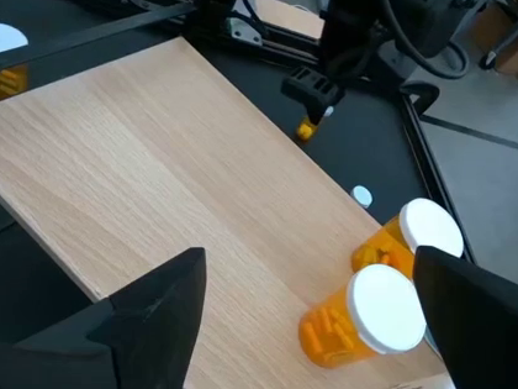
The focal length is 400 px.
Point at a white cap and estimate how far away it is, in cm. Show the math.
Location: (385, 310)
Opposite edges: (370, 266), (399, 352)
Span in pixels = sqrt((399 - 370)^2 + (352 - 266)^2) = 91 px
Actual span: about 4.3 cm
Distance = focal length * actual span / span in pixels = 400 * 4.3 / 91 = 18.9 cm
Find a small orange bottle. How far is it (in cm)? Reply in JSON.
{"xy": [365, 325], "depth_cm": 19.0}
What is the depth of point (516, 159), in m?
2.656
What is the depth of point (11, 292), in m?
0.321
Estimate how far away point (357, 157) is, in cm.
59.9
